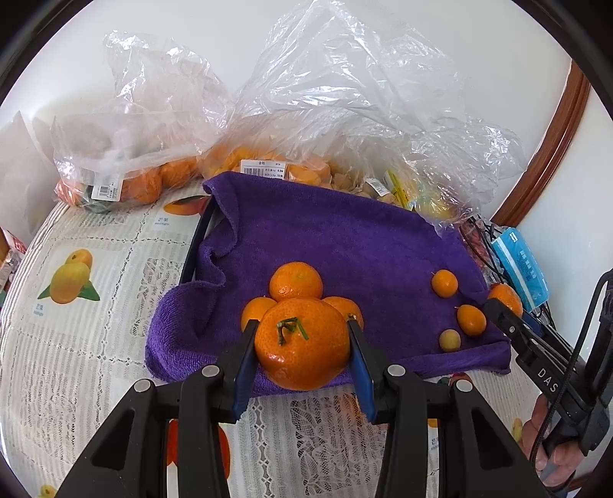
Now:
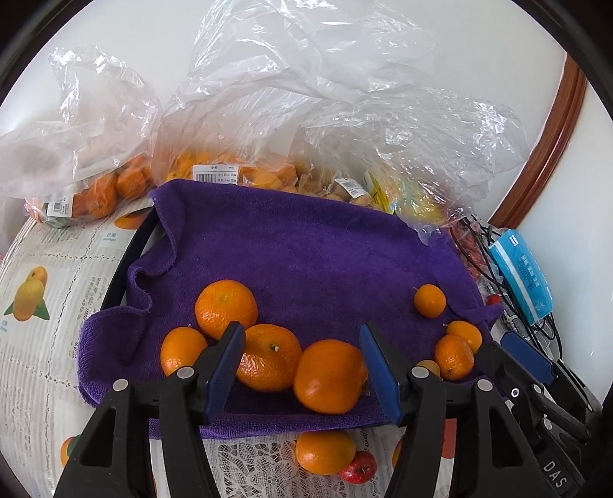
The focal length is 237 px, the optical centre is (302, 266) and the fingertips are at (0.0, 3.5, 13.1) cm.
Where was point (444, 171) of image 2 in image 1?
[459, 178]
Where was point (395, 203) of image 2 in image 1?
[414, 201]
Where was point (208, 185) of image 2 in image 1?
[258, 179]
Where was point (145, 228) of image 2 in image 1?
[207, 214]
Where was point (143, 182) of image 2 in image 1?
[189, 172]
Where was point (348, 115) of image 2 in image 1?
[383, 127]
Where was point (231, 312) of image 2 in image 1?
[306, 287]
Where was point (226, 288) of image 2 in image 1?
[301, 268]
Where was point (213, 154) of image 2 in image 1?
[262, 151]
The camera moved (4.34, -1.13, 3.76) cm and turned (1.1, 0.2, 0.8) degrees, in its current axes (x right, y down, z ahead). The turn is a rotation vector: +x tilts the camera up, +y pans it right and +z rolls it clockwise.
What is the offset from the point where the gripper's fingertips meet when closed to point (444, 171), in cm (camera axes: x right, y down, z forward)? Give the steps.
Match in image 1: (459, 178)
Lens distortion: too large to triangulate
Depth by eye ≈ 15.3 cm
Right of the camera ≈ 11.3 cm
Down from the camera ≈ -7.6 cm
From the fingertips = (right, down, depth) - fingertips = (11.3, -7.6, 15.3) - (0.0, 3.5, 13.1) = (11.3, -11.1, 2.2) cm
Would closing now pinch that exact spot? no
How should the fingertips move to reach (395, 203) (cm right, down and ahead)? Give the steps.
Match in image 1: (414, 201)
Lens distortion: too large to triangulate
Depth by eye ≈ 24.9 cm
Right of the camera ≈ 10.5 cm
Down from the camera ≈ -7.1 cm
From the fingertips = (right, down, depth) - fingertips = (10.5, -7.1, 24.9) - (0.0, 3.5, 13.1) = (10.5, -10.6, 11.8) cm
Would closing now pinch that exact spot? no
